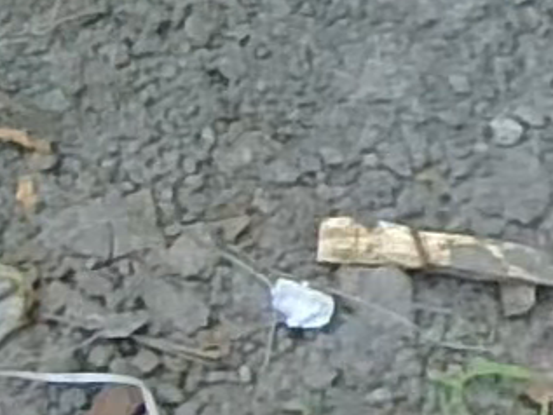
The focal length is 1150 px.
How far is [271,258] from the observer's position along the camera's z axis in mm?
799

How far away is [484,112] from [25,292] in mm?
364

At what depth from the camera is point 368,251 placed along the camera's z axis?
0.79 m

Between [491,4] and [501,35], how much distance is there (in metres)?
0.03

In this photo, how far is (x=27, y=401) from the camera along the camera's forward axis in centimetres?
73.1

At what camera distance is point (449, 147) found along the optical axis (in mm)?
864

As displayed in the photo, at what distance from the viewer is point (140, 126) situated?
0.87 metres

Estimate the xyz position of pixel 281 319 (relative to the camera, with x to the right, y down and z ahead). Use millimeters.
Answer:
(2, 74, 770)

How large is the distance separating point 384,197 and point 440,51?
135mm

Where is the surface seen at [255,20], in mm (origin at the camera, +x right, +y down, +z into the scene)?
(-17, -148, 911)

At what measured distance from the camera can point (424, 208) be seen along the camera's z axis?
83.2 cm

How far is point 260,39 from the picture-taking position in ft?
2.95

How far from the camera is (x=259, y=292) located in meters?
0.78

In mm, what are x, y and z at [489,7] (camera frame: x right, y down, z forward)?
(160, -152, 904)

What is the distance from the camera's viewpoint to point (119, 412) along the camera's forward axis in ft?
2.34
